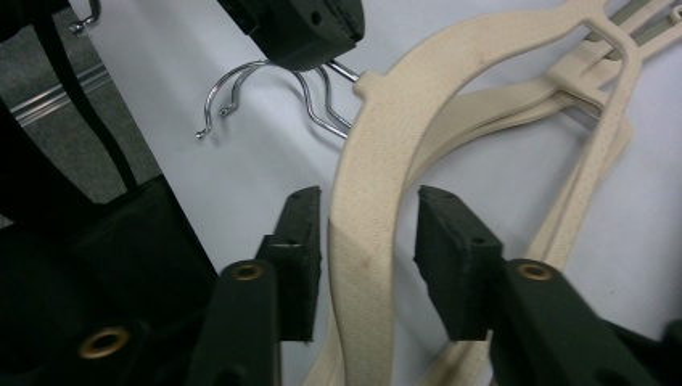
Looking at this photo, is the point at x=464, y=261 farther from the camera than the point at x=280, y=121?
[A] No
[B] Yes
[A] No
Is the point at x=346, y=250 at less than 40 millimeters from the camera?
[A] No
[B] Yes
[A] No
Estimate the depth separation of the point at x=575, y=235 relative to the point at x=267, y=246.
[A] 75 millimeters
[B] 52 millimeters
[B] 52 millimeters
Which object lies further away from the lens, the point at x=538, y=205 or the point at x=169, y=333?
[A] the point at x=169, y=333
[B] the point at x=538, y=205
[B] the point at x=538, y=205
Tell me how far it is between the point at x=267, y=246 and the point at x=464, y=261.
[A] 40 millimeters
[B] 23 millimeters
[A] 40 millimeters
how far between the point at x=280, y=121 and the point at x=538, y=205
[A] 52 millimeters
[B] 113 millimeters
[B] 113 millimeters
